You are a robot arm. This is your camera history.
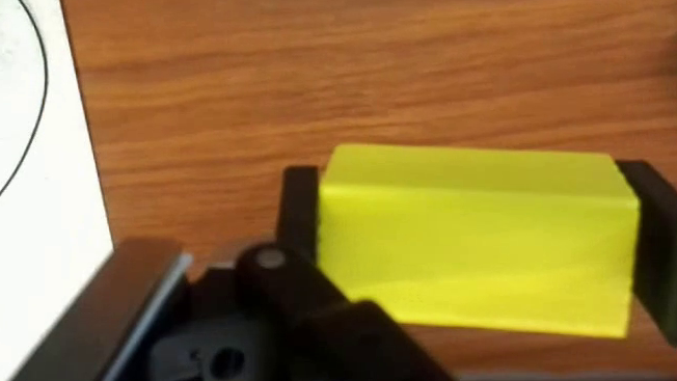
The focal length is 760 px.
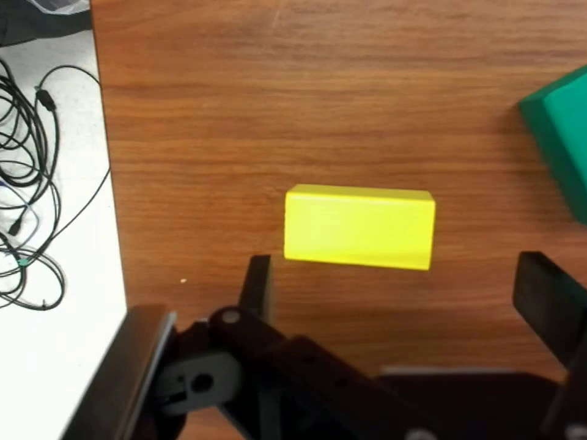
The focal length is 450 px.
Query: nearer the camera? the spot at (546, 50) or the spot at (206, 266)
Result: The spot at (546, 50).
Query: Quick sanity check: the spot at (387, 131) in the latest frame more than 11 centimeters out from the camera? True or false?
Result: True.
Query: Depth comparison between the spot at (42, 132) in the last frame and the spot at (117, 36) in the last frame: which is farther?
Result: The spot at (42, 132) in the last frame.
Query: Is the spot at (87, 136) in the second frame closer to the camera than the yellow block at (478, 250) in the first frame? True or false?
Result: False.
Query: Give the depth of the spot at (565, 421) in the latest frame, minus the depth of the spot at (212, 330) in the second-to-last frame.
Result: -4.6 centimeters.
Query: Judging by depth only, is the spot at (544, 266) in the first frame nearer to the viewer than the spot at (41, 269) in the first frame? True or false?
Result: True.
